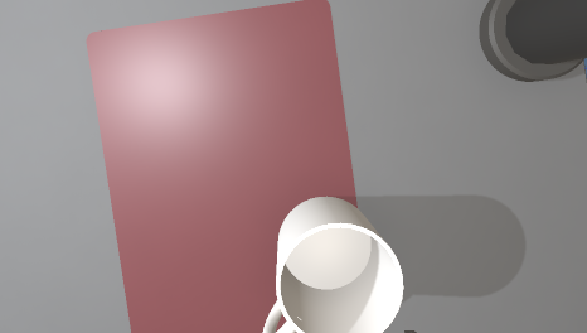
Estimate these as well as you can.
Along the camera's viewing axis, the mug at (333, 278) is 15.5 in out.
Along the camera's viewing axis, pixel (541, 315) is 16.0 in out.
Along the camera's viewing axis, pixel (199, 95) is 14.8 in out.
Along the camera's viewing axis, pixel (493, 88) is 15.0 in out.
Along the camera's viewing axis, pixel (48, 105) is 14.7 in out.
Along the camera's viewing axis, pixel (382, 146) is 15.2 in out.
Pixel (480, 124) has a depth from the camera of 15.2 in.
